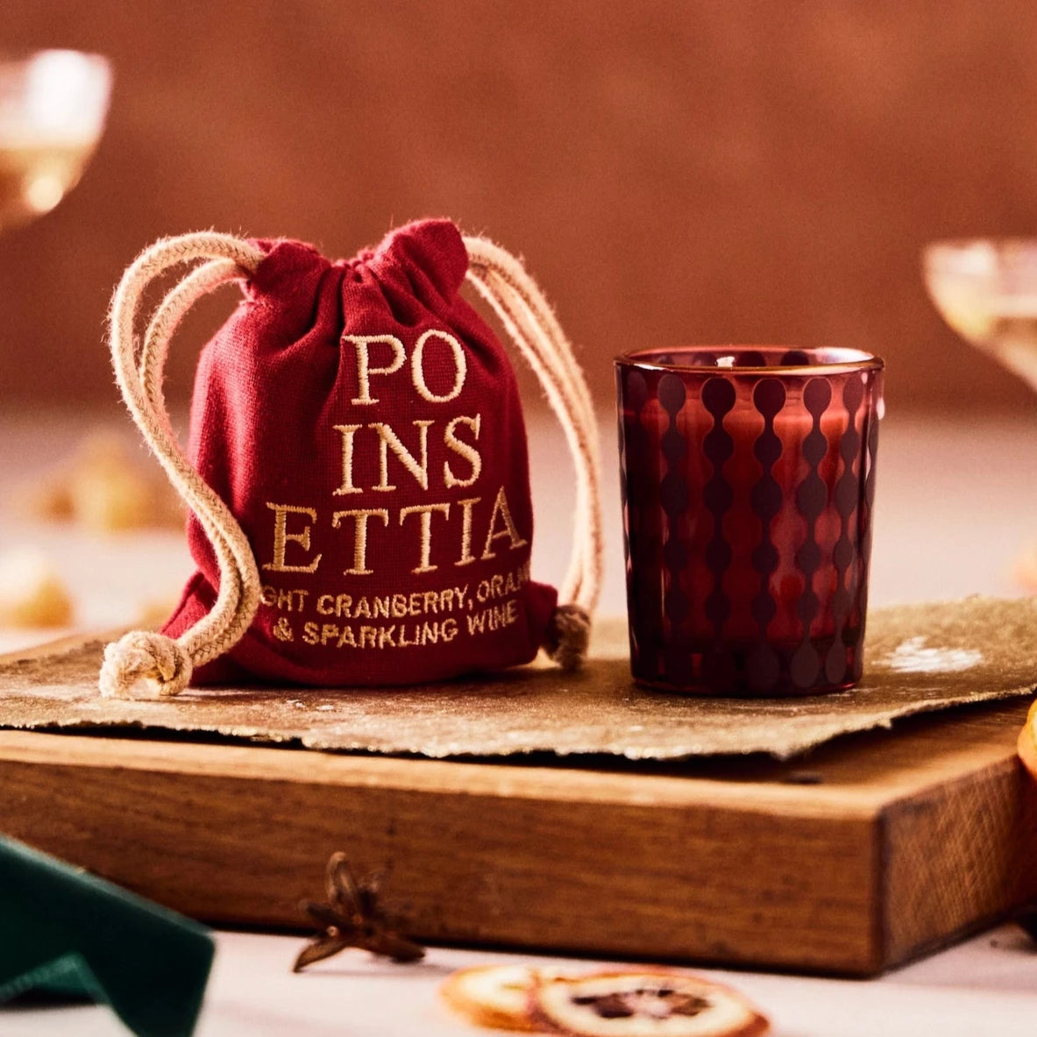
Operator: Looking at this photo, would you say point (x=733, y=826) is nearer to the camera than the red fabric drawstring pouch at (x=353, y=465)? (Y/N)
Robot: Y
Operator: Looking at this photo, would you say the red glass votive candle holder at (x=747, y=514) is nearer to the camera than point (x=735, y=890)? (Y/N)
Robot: N
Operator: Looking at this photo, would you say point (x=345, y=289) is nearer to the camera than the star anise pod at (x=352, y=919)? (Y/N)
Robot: N
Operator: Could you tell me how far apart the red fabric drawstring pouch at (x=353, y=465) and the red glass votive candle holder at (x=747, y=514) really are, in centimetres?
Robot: around 7.8 cm
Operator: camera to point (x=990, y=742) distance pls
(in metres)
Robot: around 0.547 m
